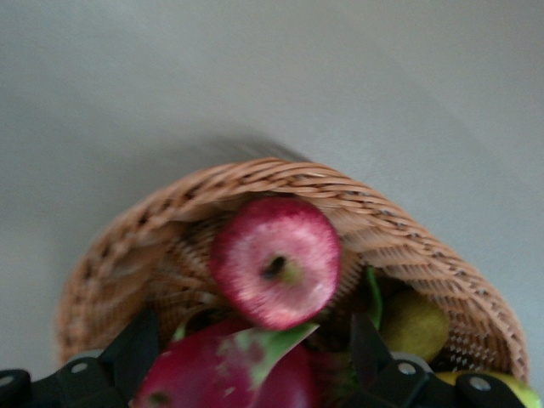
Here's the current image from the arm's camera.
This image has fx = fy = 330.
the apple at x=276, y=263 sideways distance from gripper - 0.011 metres right
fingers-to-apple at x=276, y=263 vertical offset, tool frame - 0.035 metres up
